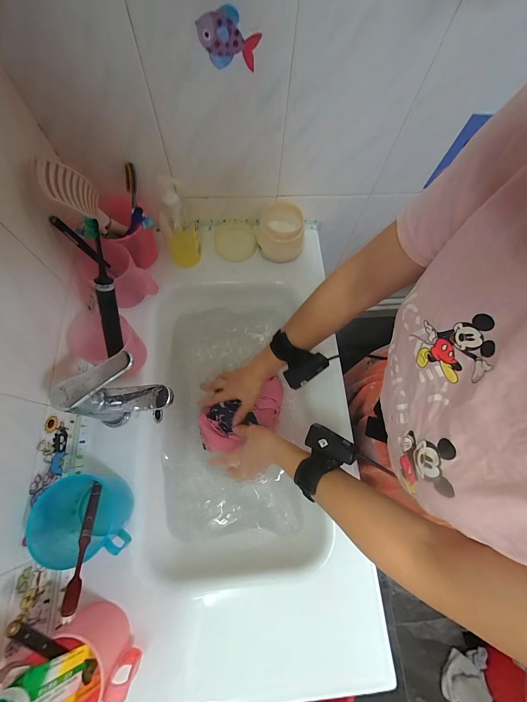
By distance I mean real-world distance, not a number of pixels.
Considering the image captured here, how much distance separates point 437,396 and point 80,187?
1.811 ft

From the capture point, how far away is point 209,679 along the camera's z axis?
1.243ft

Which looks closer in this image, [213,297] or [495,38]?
[495,38]

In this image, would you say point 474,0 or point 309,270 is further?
point 309,270

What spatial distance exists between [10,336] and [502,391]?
20.30 inches

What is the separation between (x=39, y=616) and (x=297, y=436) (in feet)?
1.450

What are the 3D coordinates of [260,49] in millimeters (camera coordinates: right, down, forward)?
(-4, -400, 377)

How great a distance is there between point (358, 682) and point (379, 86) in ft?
2.776

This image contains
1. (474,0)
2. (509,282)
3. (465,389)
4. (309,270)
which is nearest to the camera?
(509,282)

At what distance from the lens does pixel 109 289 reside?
0.402 metres

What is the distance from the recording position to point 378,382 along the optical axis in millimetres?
463

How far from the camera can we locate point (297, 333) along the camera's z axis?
429 mm

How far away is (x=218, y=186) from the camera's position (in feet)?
1.758

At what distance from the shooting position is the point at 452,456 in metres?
0.217

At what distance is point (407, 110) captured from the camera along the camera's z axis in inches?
17.99

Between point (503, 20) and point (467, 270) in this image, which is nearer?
point (467, 270)

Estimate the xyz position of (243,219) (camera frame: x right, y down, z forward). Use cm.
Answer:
(-4.3, -28.5, 61.5)

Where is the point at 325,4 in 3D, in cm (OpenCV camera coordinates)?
(7.3, -41.1, 33.8)

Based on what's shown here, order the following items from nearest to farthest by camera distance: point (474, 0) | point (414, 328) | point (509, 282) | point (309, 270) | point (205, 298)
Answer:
point (509, 282), point (414, 328), point (474, 0), point (205, 298), point (309, 270)

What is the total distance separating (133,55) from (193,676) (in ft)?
2.639

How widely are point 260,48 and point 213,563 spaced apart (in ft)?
2.451

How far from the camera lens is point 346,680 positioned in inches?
15.35

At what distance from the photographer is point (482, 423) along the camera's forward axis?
202 millimetres
